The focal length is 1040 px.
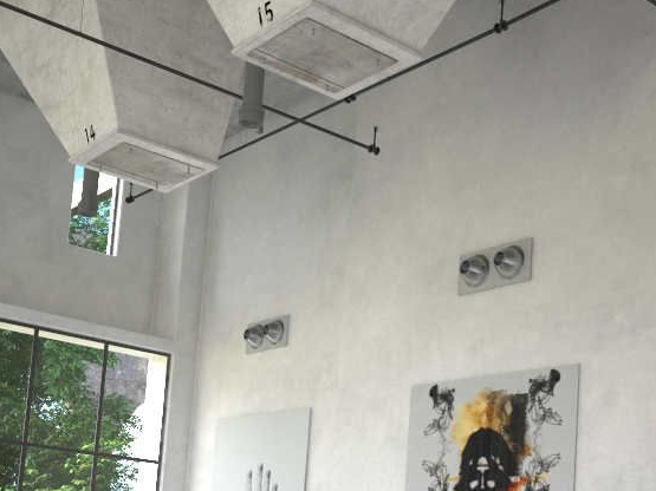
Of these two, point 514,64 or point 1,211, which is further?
point 1,211

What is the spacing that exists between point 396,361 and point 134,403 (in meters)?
28.2

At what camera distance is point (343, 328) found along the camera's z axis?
1325 centimetres

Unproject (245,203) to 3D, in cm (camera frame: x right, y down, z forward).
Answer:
(-130, -64, 1669)

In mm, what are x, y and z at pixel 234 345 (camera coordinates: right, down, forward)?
(-1436, 1521, 15973)

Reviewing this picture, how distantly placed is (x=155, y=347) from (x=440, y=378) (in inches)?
241

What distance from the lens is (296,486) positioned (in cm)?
1386

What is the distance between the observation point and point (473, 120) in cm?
1235

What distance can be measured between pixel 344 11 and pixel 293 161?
289 inches

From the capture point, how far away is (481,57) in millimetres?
12520

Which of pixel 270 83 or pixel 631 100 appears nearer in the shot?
pixel 631 100

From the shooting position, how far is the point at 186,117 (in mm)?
11157

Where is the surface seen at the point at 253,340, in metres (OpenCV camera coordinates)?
(-1.10, 1.39, 15.34)

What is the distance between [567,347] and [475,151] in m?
2.81

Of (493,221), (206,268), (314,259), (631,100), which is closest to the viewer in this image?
(631,100)

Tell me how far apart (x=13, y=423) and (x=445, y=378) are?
23.4 metres

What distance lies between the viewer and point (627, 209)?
10.3m

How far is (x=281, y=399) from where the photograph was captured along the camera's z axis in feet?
48.1

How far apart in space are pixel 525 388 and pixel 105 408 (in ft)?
97.6

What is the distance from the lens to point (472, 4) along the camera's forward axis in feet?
42.3

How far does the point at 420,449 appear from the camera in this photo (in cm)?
1158

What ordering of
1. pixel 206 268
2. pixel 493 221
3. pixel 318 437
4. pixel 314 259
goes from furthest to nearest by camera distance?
pixel 206 268 > pixel 314 259 > pixel 318 437 > pixel 493 221

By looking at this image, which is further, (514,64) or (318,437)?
(318,437)
